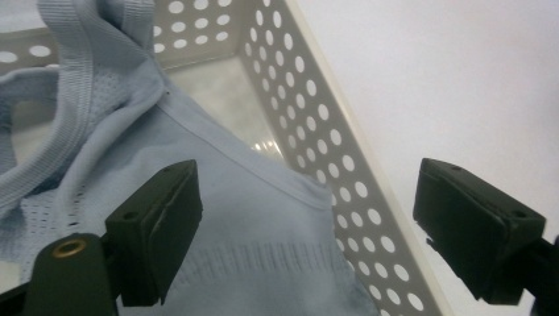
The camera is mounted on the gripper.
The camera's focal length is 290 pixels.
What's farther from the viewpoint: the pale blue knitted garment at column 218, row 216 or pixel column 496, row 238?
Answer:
the pale blue knitted garment at column 218, row 216
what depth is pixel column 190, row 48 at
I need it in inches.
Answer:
7.8 in
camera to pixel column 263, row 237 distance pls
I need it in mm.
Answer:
154 mm
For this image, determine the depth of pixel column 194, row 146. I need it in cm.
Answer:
16.6 cm
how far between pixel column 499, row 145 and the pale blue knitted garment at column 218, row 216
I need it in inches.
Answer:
11.5 in
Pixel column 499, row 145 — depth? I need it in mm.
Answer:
286 mm
